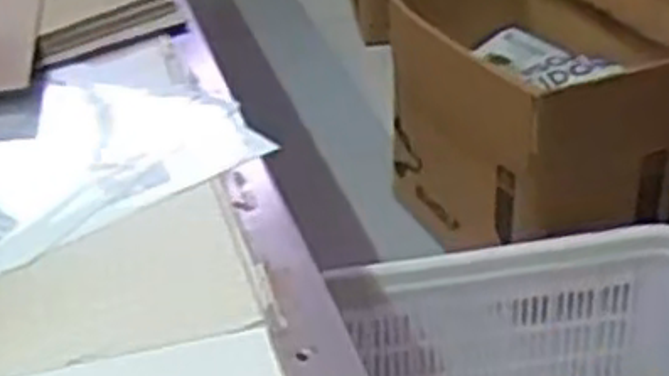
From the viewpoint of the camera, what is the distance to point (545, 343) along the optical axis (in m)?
1.658

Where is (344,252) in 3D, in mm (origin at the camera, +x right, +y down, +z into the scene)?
(21, 139, 2384)

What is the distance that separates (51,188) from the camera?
1.091 metres

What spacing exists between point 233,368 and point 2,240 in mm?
234

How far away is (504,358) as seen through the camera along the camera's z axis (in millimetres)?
1655

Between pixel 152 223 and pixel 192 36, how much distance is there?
1.076 feet

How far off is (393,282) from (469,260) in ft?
0.365

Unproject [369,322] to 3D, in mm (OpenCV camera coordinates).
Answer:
(49, 191, 1557)

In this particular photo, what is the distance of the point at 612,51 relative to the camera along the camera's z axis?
92.07 inches

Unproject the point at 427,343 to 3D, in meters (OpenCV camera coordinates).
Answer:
(0.132, 0.224, 1.598)

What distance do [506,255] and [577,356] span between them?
22.8 cm

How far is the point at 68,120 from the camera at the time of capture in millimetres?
1046

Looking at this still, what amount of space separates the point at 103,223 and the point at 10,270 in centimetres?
8.2

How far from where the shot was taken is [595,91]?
76.54 inches

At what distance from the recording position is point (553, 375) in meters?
1.690

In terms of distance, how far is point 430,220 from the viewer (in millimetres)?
2429

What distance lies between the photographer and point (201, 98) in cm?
102.6

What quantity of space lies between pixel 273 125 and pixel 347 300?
2.754ft
